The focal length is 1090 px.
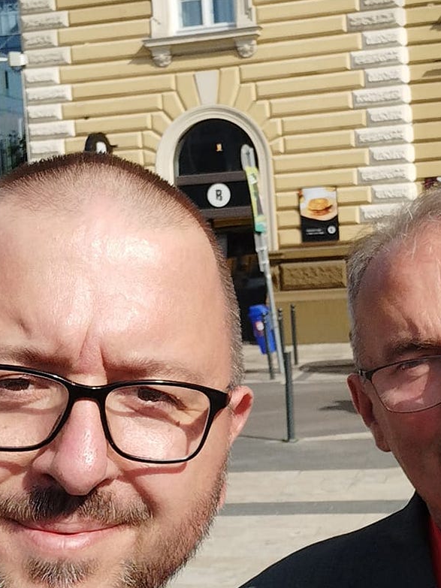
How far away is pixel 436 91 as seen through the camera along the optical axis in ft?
63.2

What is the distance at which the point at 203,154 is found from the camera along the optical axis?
2072 centimetres

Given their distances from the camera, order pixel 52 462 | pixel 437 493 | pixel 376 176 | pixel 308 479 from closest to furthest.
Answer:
pixel 52 462
pixel 437 493
pixel 308 479
pixel 376 176

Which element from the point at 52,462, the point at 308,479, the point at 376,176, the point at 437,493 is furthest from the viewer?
the point at 376,176

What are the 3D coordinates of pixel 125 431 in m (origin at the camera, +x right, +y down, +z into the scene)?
(-0.13, 0.19, 1.48)

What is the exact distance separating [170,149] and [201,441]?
19.4m

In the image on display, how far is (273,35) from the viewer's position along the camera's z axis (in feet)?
65.2

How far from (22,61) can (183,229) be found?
65.6 feet

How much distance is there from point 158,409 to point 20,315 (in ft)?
0.76

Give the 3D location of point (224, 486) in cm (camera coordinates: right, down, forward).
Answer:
(1, 30, 169)

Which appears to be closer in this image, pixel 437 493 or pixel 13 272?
pixel 13 272

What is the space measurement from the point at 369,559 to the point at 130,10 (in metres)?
19.7

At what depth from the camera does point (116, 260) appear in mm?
1501

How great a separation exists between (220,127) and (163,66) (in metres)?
1.58

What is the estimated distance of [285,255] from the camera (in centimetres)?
1996

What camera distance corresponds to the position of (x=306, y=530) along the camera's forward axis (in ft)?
26.0

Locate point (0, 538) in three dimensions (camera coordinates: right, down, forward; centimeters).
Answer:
(-28, 31, 141)

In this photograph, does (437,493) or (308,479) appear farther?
(308,479)

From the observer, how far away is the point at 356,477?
9.81m

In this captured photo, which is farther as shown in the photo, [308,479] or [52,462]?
[308,479]

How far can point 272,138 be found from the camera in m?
20.0

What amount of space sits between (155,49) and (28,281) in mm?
19516

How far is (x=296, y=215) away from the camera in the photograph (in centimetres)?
1997
